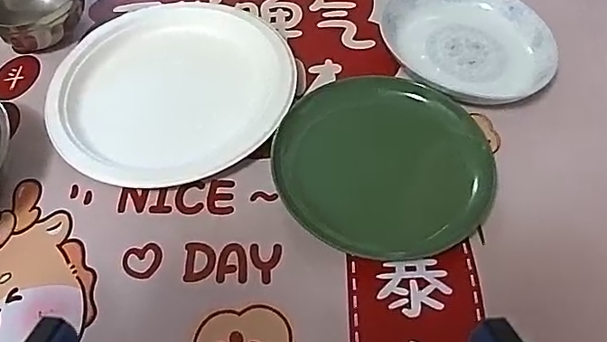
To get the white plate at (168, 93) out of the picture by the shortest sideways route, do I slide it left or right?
left
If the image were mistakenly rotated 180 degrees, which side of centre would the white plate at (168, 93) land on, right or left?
right
